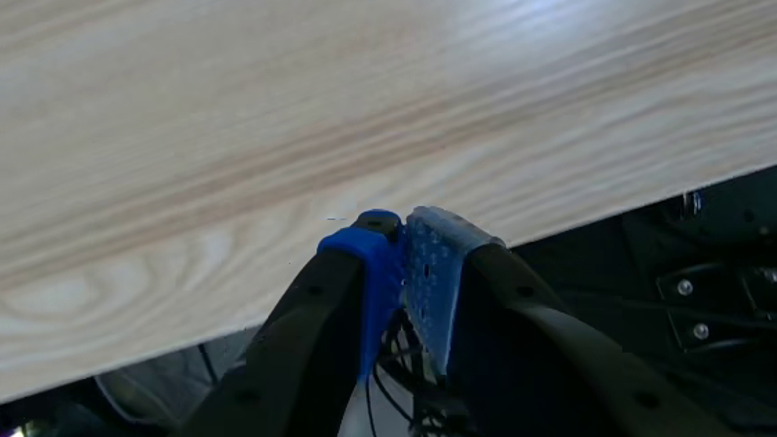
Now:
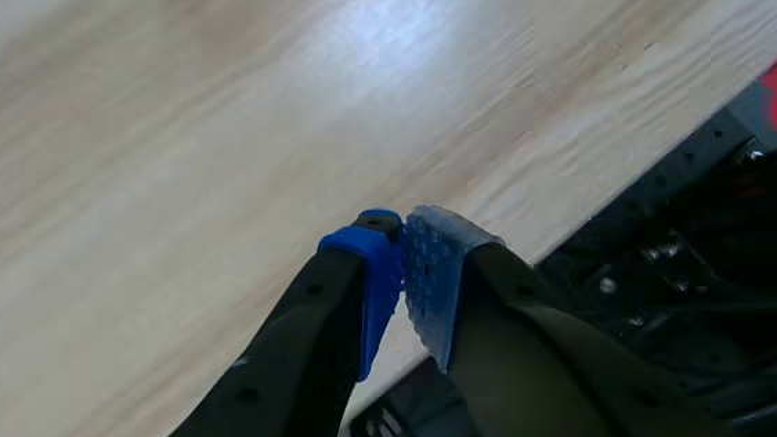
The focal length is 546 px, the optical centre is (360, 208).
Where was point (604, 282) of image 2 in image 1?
[683, 283]
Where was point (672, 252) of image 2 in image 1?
[776, 278]
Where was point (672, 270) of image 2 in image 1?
[770, 297]
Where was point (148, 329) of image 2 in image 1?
[215, 121]
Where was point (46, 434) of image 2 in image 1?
[86, 187]
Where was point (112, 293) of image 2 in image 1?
[192, 72]
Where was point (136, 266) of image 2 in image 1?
[224, 51]
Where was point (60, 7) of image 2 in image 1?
out of view
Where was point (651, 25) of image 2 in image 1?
out of view
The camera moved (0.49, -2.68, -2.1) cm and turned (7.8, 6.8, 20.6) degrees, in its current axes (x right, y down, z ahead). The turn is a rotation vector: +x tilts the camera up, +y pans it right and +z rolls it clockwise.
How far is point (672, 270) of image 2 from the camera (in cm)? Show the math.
Match in image 1: (770, 297)
Lens distortion: small
Corrected for the turn = (770, 297) rotated by (-7.8, -6.8, -20.6) degrees = (699, 232)
Disparity in y = 232 - 270 = -38 px
Pixels from centre = 232 - 208 = 24 px
Depth = (focal length * move down - pixels from centre * move ahead) / disparity = (546 * (-2.68) - 24 * (-2.1)) / (-38) = (-1463.28 - (-50.4)) / (-38) = -1412.88 / (-38) = 37.2 cm
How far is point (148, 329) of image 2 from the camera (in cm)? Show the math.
Match in image 1: (215, 121)
Lens distortion: small
Corrected for the turn = (215, 121) rotated by (-7.8, -6.8, -20.6) degrees = (136, 263)
Disparity in y = 263 - 329 = -66 px
Pixels from centre = 263 - 208 = 55 px
Depth = (focal length * move down - pixels from centre * move ahead) / disparity = (546 * (-2.68) - 55 * (-2.1)) / (-66) = (-1463.28 - (-115.5)) / (-66) = -1347.78 / (-66) = 20.4 cm
